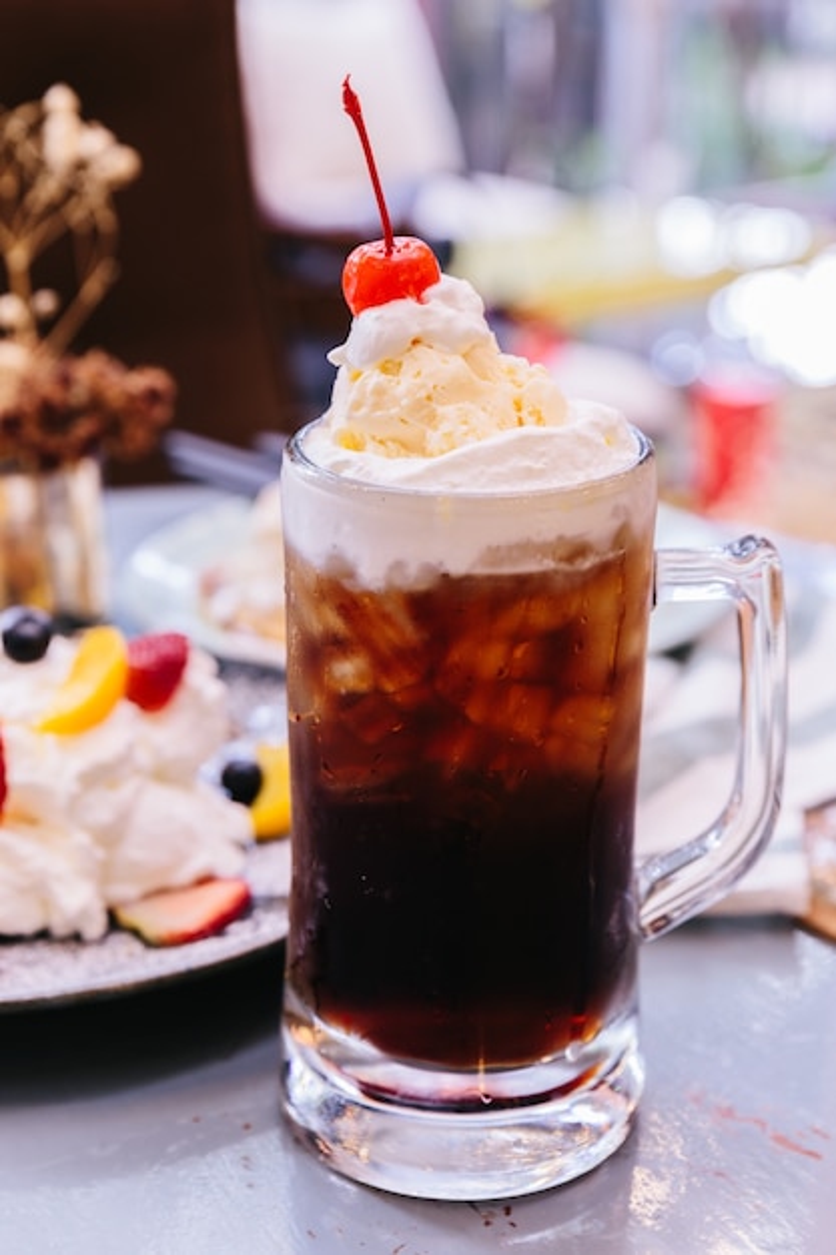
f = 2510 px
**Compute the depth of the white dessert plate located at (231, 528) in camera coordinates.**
92.1 centimetres

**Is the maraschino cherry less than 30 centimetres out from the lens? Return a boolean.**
False

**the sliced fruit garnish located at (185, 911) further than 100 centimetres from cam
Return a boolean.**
False

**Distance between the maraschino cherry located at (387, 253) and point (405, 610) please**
8.0 centimetres

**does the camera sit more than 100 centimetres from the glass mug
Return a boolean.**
False

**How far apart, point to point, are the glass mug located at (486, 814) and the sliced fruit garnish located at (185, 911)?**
11.1 centimetres

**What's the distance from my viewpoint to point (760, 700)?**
58.1 centimetres

